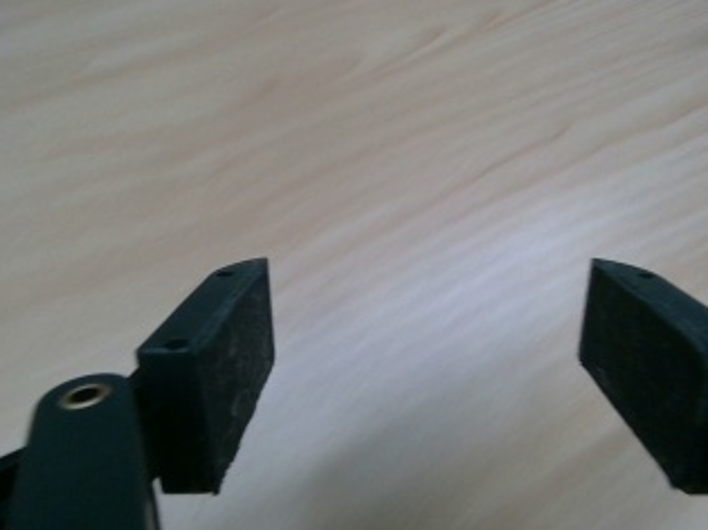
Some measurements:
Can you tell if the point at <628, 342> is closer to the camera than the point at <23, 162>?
yes
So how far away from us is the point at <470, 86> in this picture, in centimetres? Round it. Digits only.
22
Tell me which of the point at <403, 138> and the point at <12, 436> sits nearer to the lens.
point at <12, 436>
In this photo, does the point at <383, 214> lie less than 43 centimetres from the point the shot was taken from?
yes
